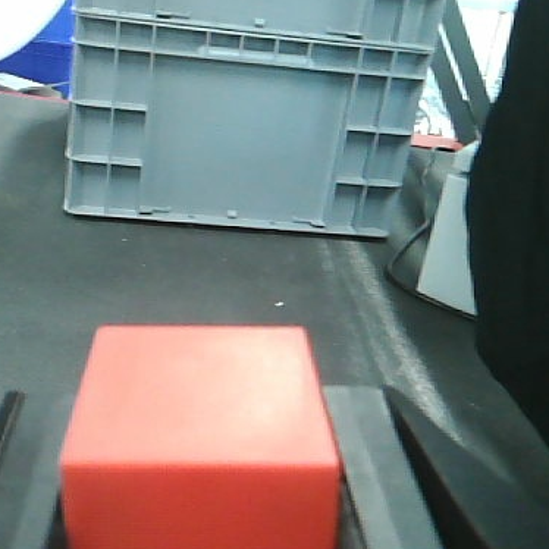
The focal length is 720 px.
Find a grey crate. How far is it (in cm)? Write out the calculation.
Pixel: (229, 104)
Edges: (73, 113), (408, 148)
Size in pixels = √((408 − 73)² + (148 − 113)²) = 337 px
True size ≈ 38.2 cm
Distance from the camera = focal length × true size / size in pixels = 720 × 38.2 / 337 = 81.6 cm
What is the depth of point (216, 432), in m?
0.088
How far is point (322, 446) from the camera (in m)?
0.088
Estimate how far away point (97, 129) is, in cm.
80.8
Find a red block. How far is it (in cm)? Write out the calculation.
Pixel: (200, 457)
Edges: (60, 471), (341, 471)
Size in pixels = 341 − 60 = 281 px
True size ≈ 3.3 cm
Distance from the camera = focal length × true size / size in pixels = 720 × 3.3 / 281 = 8.5 cm
